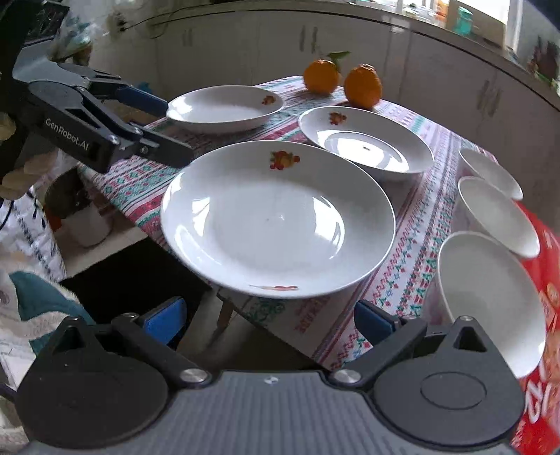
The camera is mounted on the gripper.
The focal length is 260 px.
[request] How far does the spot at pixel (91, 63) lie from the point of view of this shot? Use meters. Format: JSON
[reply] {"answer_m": 1.061}
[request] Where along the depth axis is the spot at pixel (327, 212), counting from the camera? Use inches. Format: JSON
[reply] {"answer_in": 9.0}
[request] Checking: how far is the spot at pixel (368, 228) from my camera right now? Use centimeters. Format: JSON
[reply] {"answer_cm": 19.5}
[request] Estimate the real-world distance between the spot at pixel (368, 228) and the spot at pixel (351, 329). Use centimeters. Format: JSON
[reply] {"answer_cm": 8.1}
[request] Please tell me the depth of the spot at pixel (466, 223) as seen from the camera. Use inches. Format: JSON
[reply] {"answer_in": 7.0}
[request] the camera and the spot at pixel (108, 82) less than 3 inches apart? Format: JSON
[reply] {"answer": false}
